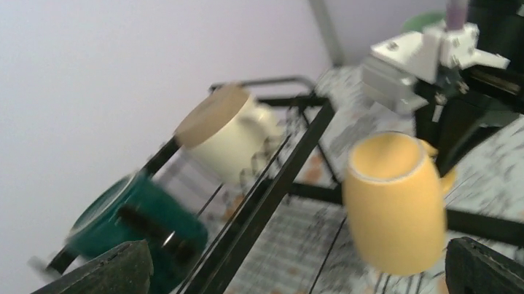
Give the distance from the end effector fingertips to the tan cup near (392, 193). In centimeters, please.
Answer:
Around 14.1 cm to the tan cup near (392, 193).
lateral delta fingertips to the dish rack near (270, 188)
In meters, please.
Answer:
Just about 0.020 m to the left.
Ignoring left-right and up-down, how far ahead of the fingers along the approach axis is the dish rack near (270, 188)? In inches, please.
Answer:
5.9 in forward.
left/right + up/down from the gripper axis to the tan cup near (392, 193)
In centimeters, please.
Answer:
You'd move 6.8 cm to the right and 5.2 cm down.
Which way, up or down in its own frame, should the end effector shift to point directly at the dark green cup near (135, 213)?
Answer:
It's down.
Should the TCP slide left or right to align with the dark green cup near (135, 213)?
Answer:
Going by the photo, left.
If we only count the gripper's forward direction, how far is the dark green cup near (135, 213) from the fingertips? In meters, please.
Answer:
Roughly 0.118 m.
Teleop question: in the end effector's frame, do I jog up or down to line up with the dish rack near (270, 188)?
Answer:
Shift down.
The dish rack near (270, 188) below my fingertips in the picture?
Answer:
No.
